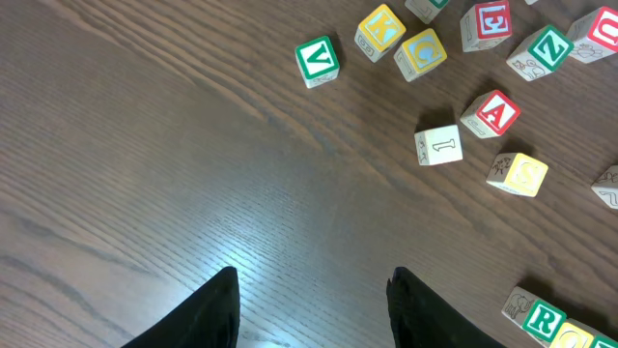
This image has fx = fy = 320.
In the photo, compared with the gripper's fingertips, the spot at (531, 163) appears higher.
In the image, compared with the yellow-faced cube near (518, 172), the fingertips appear lower.
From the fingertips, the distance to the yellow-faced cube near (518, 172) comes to 10 in.
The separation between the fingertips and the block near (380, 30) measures 9 in.
